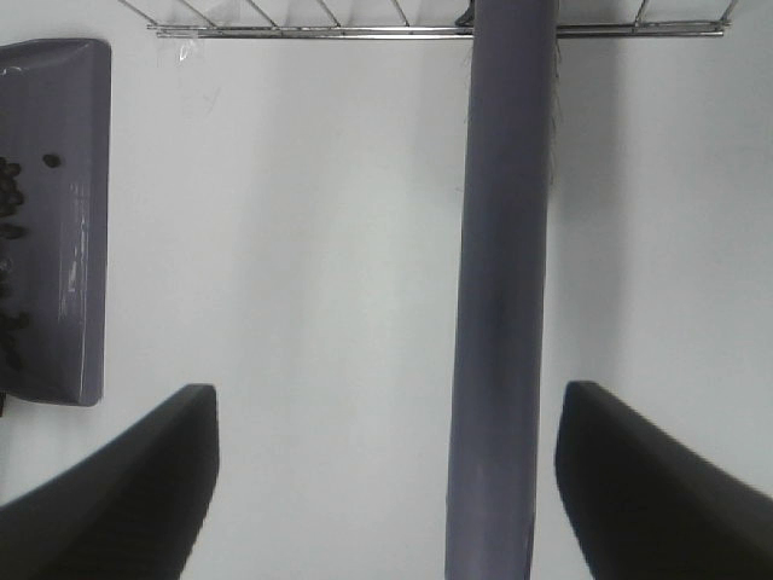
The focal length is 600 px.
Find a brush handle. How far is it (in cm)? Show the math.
Position in the image: (503, 302)
Opposite edges: (459, 288), (544, 291)
Apparent span = sqrt((544 - 459)^2 + (291 - 288)^2) = 85 px
True span: about 2.8 cm
Depth = focal length * true span / apparent span = 600 * 2.8 / 85 = 19.8 cm
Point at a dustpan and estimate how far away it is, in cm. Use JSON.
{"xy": [62, 180], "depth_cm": 37.6}
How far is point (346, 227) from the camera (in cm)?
33.3
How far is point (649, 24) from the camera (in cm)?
28.6
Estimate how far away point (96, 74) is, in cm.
36.5
